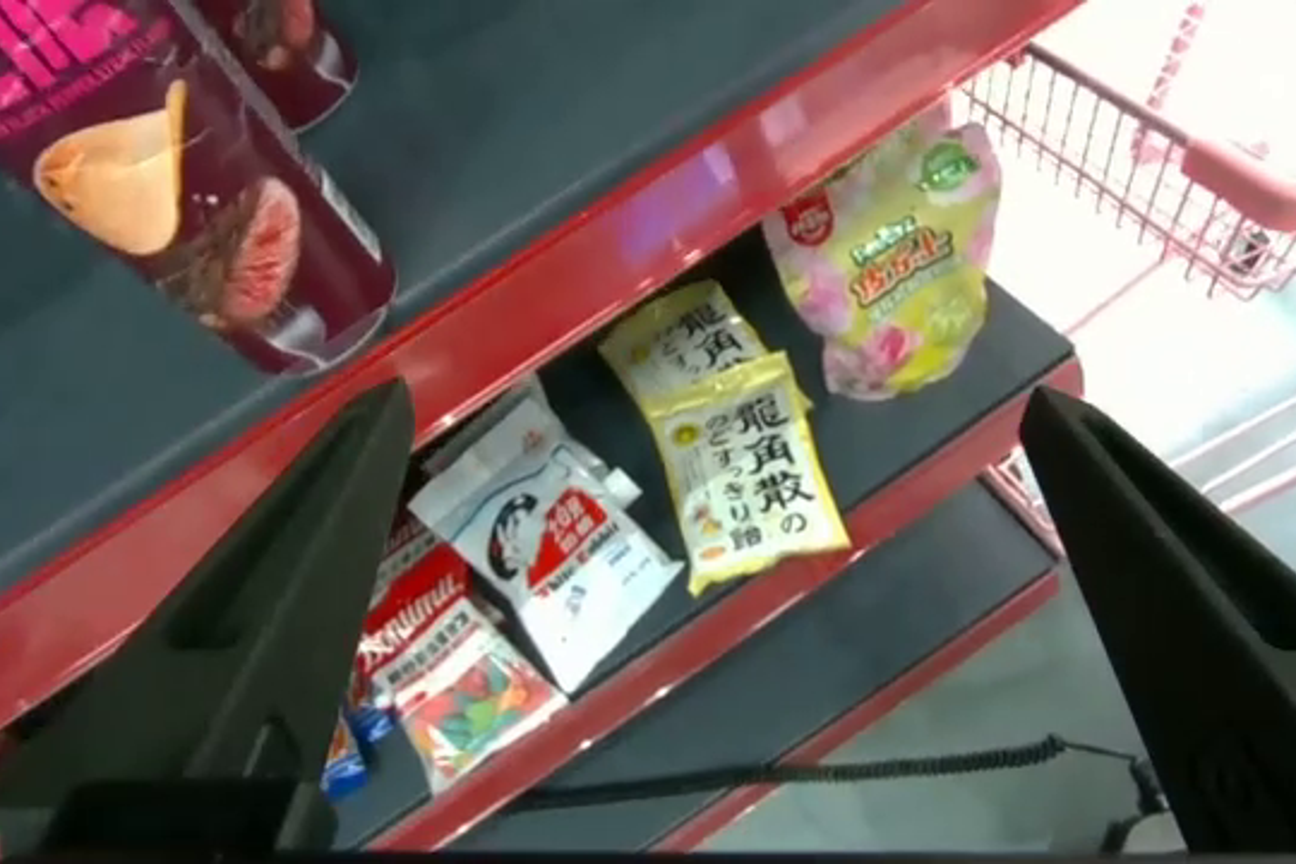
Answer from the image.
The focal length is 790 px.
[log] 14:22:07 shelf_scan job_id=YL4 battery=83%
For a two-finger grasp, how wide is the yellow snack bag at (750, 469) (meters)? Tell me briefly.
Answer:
Roughly 0.123 meters.
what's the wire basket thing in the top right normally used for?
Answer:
carrying shopping
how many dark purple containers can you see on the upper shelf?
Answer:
there are two of them.
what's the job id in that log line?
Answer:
the job id is YL4.
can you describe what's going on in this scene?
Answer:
a gripper with two black fingers is in front of dark store shelves with red edges. bags of sweets and other snacks sit on the middle shelf, with dark purple containers on the shelf above. a wire shopping basket or cart is off to the right in bright light.
